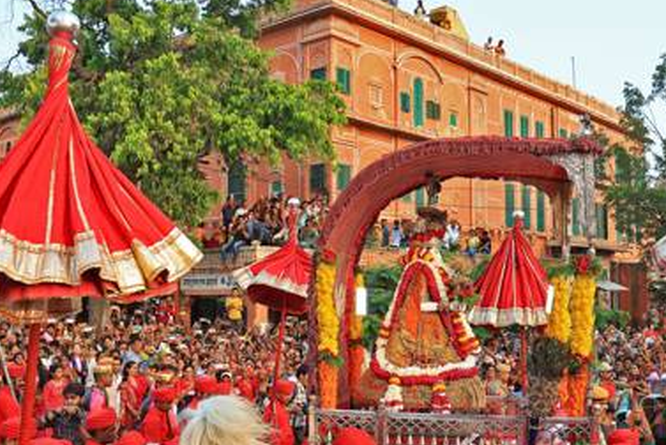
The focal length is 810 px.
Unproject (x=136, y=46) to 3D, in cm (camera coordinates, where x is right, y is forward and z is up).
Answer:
(-516, 2189, 464)

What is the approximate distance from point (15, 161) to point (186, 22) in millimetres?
18735

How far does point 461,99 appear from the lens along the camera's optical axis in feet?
114

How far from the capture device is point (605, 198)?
29.4 m

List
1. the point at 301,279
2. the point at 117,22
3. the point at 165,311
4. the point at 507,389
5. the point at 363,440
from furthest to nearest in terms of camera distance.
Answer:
the point at 165,311
the point at 117,22
the point at 507,389
the point at 301,279
the point at 363,440

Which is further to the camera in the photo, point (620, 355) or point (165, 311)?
point (165, 311)

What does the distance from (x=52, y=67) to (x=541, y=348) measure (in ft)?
15.3

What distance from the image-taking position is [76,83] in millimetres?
22200

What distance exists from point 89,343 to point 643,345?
13.6 m

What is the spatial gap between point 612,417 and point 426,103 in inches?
970

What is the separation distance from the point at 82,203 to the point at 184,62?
64.7 feet

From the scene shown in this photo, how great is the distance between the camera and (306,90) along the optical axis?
23.3 meters

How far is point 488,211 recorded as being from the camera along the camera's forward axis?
34875mm

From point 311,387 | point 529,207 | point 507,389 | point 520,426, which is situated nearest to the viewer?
point 520,426

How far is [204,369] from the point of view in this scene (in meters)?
14.2

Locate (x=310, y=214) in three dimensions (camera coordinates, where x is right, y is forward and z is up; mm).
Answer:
(-697, 25119, 238)

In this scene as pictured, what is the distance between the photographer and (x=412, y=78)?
3278 centimetres

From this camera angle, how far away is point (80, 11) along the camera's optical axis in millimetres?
22457

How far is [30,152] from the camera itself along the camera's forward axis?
12.8ft

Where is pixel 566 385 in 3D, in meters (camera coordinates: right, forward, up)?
(2.06, 6.96, -1.44)

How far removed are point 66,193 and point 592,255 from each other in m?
4.57

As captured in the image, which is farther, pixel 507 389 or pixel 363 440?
pixel 507 389

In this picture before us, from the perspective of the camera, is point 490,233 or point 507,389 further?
point 490,233
